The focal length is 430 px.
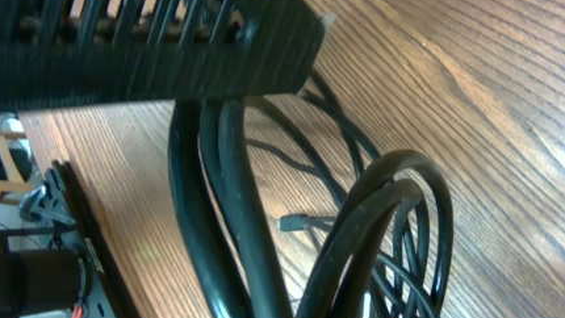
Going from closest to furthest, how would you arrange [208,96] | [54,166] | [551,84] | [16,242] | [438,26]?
[208,96] < [551,84] < [438,26] < [16,242] < [54,166]

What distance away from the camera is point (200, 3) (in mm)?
69

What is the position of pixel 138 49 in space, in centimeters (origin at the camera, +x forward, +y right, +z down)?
(6.9, -2.2, -1.7)

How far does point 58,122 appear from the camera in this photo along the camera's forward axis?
574 mm

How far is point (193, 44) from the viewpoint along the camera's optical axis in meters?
0.07

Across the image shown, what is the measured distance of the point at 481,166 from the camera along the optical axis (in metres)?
0.26

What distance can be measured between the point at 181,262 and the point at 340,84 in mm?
221

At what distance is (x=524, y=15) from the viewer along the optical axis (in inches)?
9.93

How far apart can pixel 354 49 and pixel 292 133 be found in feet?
0.27

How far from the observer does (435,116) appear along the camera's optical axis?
0.28m

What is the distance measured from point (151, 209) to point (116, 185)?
6.9 centimetres

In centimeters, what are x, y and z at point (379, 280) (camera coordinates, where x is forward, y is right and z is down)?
(23.8, 5.5, 6.9)

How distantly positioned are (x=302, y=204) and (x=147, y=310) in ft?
0.68

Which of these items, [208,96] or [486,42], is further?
[486,42]

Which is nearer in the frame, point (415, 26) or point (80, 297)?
point (415, 26)

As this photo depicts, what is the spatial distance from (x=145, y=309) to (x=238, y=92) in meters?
0.40

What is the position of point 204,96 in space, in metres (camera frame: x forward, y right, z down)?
(0.076, -0.013, -0.011)

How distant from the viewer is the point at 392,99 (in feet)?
0.97

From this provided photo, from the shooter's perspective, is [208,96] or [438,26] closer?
[208,96]

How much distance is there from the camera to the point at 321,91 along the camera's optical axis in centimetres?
33.3

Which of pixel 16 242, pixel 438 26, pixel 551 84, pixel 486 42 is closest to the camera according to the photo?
pixel 551 84

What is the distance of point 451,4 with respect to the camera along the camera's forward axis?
28.1 centimetres

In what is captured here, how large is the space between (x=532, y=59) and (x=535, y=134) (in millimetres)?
46
